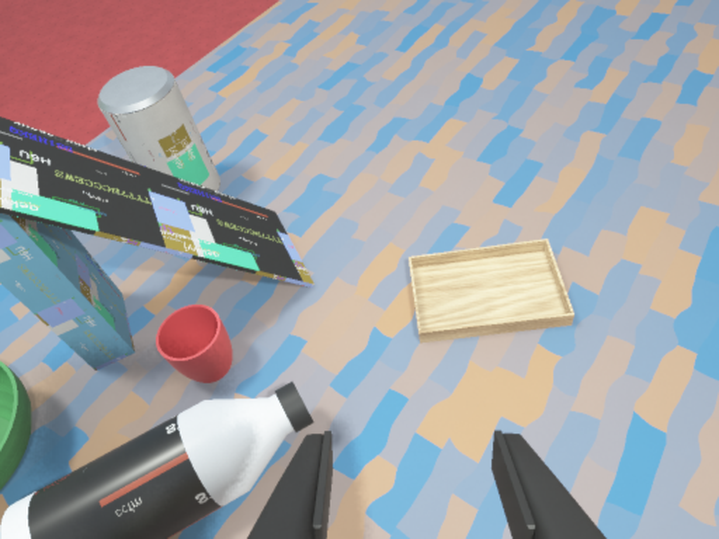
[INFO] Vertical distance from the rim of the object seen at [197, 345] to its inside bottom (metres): 0.044 m
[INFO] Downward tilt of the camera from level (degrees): 50 degrees
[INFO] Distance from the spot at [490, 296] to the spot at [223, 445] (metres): 0.221 m
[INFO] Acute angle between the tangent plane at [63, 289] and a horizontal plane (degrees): 90 degrees
